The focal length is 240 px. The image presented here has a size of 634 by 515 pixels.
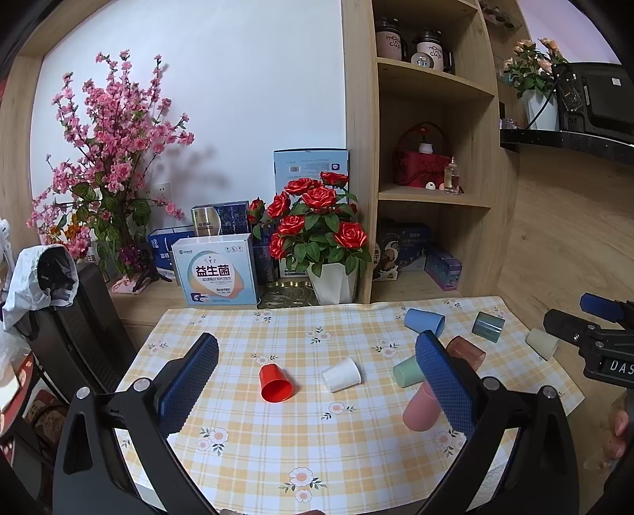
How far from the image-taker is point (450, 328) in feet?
2.067

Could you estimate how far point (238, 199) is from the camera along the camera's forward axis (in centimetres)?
94.9

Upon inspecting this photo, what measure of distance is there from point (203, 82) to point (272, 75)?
29.8 cm

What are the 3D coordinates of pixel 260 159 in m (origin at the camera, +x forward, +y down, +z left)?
(0.890, -0.412, 0.216)

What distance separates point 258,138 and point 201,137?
0.244 meters

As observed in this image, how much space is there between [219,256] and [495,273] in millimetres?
978

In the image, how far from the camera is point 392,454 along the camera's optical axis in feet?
1.039

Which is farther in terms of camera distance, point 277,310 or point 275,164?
point 275,164

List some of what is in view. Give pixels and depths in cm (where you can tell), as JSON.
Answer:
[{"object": "black chair", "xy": [79, 325]}, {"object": "printed box", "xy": [216, 273], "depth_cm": 76.3}]

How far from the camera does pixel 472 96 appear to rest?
0.543 metres

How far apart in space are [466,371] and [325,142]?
950 mm

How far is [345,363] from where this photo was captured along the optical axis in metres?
0.468

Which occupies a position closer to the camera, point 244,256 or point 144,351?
point 144,351

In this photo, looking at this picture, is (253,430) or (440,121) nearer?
(253,430)

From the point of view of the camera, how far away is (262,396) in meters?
0.426

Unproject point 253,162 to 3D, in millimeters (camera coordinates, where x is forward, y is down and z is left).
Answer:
(892, -402, 248)

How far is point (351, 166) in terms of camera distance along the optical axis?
810 millimetres

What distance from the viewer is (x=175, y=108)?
0.760 meters
